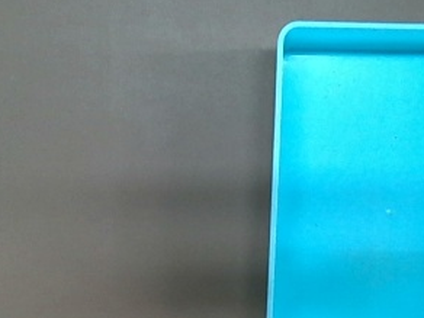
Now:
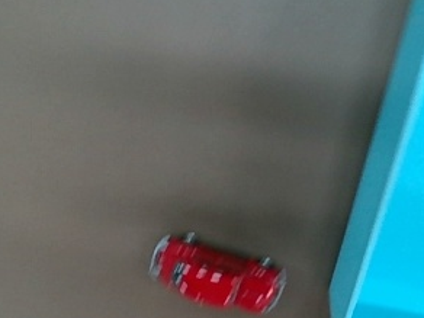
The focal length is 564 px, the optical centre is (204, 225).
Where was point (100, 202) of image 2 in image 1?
[58, 304]
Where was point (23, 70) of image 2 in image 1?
out of view
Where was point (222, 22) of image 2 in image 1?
[131, 143]
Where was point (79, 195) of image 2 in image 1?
[39, 301]
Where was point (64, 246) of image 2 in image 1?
out of view
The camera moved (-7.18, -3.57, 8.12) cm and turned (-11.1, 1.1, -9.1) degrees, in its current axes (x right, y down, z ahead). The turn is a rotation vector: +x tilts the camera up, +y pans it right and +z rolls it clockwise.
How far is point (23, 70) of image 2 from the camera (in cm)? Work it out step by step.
Match in image 1: out of view, so can't triangulate
Estimated depth ≈ 44.6 cm
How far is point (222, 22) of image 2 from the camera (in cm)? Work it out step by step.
Match in image 1: (131, 143)
Lens distortion: small
Without the rotation = (131, 143) rotated by (11.1, -1.1, 9.1) degrees = (140, 15)
Parallax in x = 140 - 222 = -82 px
Pixels from centre = 140 - 204 = -64 px
Depth = (focal length · move right - pixels from centre · move ahead) / parallax = (564 · (-7.18) - (-64) · 8.12) / (-82) = (-4049.52 - (-519.68)) / (-82) = -3529.84 / (-82) = 43.0 cm
